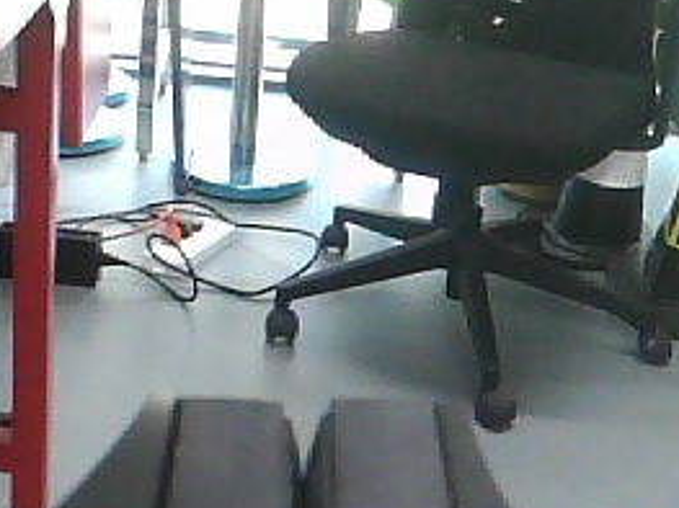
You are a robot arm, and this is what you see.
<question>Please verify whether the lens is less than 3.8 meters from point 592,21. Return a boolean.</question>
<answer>true</answer>
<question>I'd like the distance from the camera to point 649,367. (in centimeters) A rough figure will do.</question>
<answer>205 centimeters</answer>
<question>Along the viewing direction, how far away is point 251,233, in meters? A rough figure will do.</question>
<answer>2.42 meters</answer>
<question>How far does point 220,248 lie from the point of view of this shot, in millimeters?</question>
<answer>2343 millimeters</answer>
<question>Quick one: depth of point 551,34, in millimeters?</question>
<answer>2154 millimeters</answer>
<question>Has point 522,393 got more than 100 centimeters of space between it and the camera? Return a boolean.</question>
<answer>true</answer>
